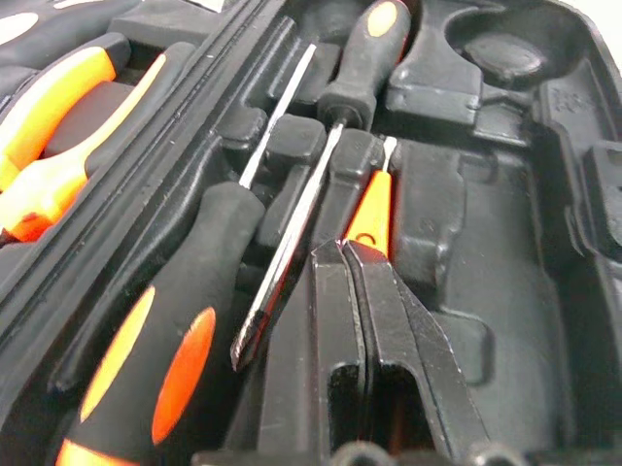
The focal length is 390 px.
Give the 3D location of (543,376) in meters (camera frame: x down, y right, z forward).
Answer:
(0.038, 0.063, 0.102)

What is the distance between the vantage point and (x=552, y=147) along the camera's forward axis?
0.134 meters

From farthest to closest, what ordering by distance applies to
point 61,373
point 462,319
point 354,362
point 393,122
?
point 393,122 → point 462,319 → point 61,373 → point 354,362

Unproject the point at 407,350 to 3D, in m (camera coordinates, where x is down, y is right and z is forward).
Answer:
(0.020, 0.017, 0.066)

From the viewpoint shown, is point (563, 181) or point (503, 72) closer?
point (563, 181)

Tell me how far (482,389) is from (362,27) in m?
0.152

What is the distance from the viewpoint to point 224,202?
115mm

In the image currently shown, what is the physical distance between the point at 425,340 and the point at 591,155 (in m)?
0.091

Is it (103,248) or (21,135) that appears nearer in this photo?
(103,248)

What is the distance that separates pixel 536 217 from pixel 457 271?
3.8cm

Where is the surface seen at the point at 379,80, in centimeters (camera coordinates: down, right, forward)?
(-6.1, 2.7, 15.2)

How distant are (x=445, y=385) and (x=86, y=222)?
0.098 meters

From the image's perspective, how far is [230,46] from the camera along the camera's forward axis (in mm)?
155

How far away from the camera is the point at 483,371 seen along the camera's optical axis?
3.95 inches

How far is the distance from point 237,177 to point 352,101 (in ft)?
0.165

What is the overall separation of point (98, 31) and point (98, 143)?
8.1cm

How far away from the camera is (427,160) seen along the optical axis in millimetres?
125

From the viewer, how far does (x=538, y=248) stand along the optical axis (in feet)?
0.410

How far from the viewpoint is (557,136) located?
0.133m

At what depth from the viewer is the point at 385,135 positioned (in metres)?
0.158

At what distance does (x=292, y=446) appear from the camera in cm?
6.3

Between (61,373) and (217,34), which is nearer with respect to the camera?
(61,373)

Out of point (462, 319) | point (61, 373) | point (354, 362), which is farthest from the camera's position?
point (462, 319)
